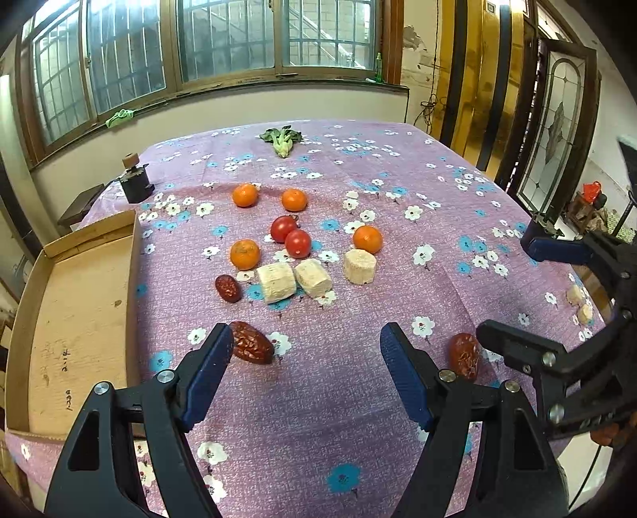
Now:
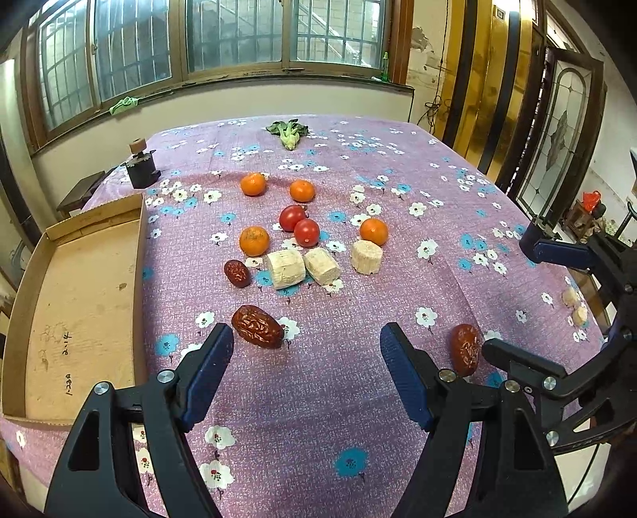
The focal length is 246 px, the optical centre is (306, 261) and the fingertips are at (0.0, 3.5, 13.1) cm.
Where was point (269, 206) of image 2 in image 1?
[261, 217]
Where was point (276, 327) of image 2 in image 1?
[266, 343]
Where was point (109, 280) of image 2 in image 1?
[104, 297]
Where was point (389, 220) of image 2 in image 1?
[383, 226]
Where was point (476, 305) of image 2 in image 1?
[475, 312]
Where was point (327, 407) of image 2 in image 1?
[318, 423]
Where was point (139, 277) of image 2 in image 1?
[132, 293]
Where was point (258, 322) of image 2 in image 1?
[247, 339]
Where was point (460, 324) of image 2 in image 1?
[459, 333]
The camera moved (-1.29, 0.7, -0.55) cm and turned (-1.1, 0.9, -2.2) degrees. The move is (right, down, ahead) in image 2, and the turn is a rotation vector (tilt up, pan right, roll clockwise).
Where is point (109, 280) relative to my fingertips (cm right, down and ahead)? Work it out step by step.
Same point in image 1: (104, 297)
Lens distortion: too large to triangulate
Depth by eye ≈ 22.1 cm
Right of the camera ≈ -23.3 cm
Down from the camera ≈ 2.3 cm
Offset = (right, down, depth) - fingertips = (-23.3, 2.3, 22.1) - (0.0, 3.5, 13.1) = (-23.3, -1.2, 9.0) cm
Is that point where the fingertips would close? no
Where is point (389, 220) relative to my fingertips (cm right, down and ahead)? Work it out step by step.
Same point in image 1: (383, 226)
Lens distortion: small
Corrected for the turn = (383, 226) rotated by (1.1, -0.9, 2.2) degrees = (380, 224)
Disparity in x = 380 - 389 = -9 px, too small to triangulate
Depth by eye ≈ 29.3 cm
Right of the camera ≈ 10.4 cm
Down from the camera ≈ -5.1 cm
Offset = (right, down, depth) - fingertips = (10.4, -5.1, 29.3) - (0.0, 3.5, 13.1) = (10.4, -8.6, 16.2) cm
Is that point where the fingertips would close? no
